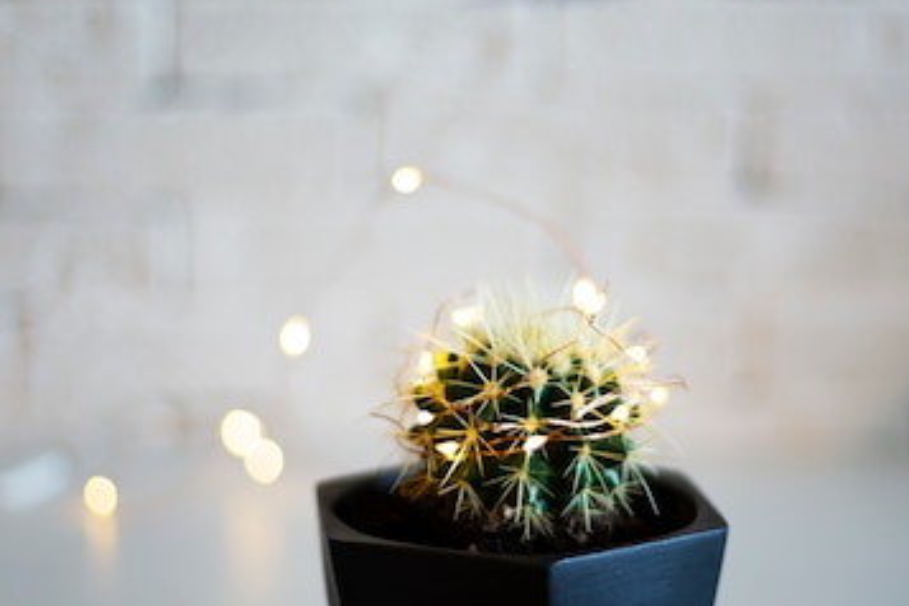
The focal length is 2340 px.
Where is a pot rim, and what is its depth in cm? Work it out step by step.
Pixel: (388, 477)
Opposite edges: (322, 518), (724, 523)
Size in the image = √((724 − 322)² + (523 − 518)²) = 402 px
Physical size ≈ 10.4 cm
Distance = focal length × physical size / size in the image = 2340 × 10.4 / 402 = 60.5 cm
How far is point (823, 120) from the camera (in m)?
0.919
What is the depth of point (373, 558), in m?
0.556
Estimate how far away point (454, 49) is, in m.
0.911
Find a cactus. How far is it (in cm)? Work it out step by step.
Pixel: (528, 421)
Opposite edges: (490, 546), (579, 281)
Size in the image = √((579 − 490)² + (546 − 281)²) = 280 px
Physical size ≈ 6.8 cm
Distance = focal length × physical size / size in the image = 2340 × 6.8 / 280 = 56.8 cm
